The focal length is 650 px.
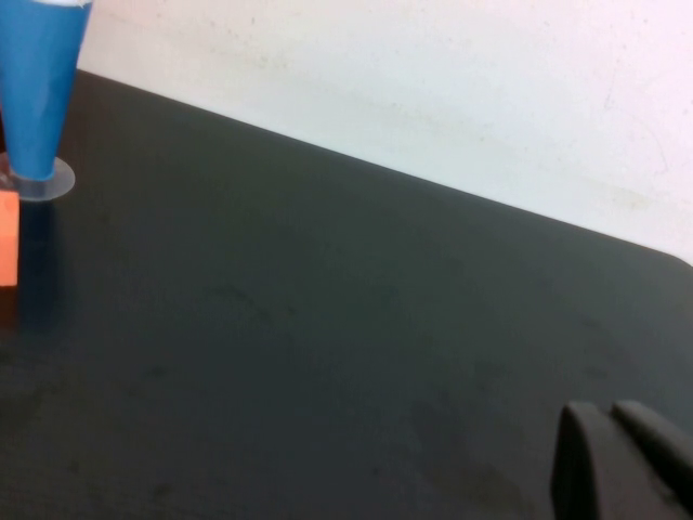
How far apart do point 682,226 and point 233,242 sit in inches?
18.46

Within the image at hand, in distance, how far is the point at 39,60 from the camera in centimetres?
35.5

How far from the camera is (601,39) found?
1.745ft

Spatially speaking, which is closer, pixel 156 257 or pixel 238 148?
pixel 156 257

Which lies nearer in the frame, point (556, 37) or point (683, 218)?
point (556, 37)

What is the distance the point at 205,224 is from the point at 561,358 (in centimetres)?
27.3

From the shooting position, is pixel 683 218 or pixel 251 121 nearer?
pixel 251 121

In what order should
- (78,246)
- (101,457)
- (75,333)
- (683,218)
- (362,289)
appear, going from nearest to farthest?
(101,457) < (75,333) < (78,246) < (362,289) < (683,218)

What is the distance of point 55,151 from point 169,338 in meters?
0.151

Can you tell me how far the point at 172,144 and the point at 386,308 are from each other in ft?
0.683

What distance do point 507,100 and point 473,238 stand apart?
0.122 meters

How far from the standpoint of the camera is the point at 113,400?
321mm

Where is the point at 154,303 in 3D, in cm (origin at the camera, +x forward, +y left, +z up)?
(37.7, 10.9, -1.7)

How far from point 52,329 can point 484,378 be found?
0.861ft

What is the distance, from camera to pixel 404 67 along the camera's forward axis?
54.4 centimetres

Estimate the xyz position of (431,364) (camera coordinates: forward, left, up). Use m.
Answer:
(0.424, -0.056, -0.058)

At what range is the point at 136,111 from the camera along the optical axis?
1.706 ft

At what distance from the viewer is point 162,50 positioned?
0.532 meters

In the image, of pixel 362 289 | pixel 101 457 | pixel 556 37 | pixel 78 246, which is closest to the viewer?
pixel 101 457

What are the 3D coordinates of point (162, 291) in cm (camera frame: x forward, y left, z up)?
(38.5, 10.6, -1.0)

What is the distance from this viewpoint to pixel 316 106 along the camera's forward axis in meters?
0.566

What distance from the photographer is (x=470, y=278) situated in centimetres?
51.6

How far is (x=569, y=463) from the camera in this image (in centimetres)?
11.0
